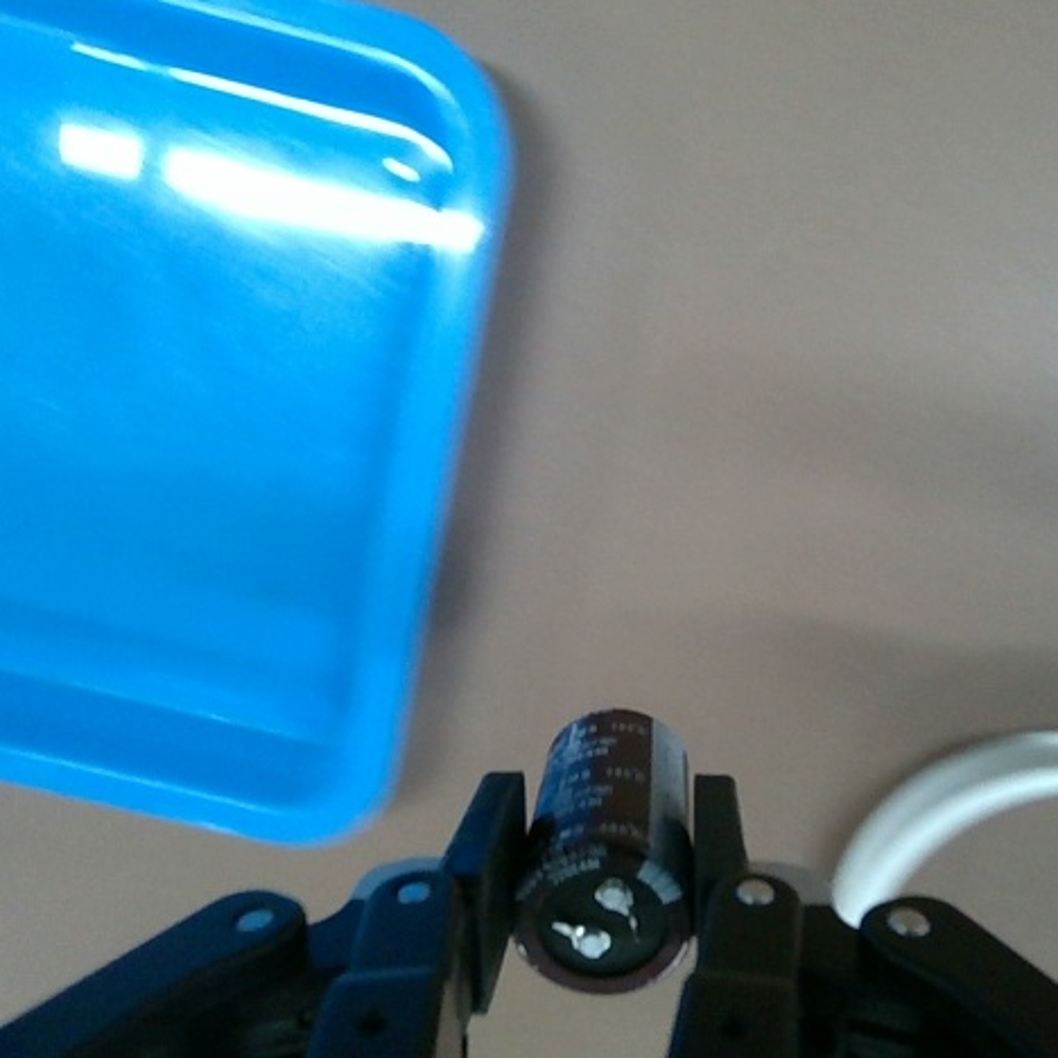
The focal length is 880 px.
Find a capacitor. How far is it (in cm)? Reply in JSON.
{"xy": [604, 916], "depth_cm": 13.4}
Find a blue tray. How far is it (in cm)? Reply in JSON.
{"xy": [218, 193], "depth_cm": 27.3}
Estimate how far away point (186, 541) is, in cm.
30.1
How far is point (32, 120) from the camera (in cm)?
26.8
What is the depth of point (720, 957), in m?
0.10
